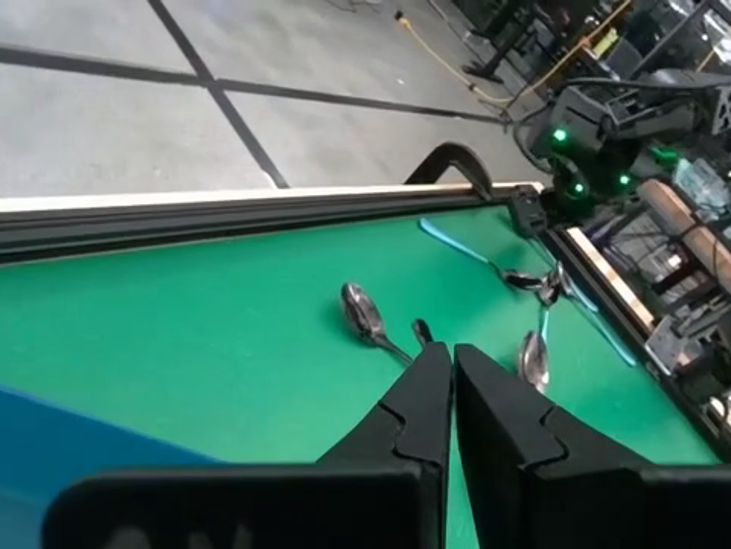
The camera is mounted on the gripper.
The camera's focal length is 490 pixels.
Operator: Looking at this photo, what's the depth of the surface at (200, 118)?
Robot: Estimated at 69.5 in.
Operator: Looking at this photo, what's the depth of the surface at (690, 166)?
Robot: Estimated at 82.4 in.
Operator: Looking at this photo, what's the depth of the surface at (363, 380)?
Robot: Estimated at 14.1 in.
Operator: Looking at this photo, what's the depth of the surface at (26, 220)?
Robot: Estimated at 11.0 in.
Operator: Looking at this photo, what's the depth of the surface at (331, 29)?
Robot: Estimated at 115.9 in.
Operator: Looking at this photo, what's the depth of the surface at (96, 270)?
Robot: Estimated at 11.7 in.
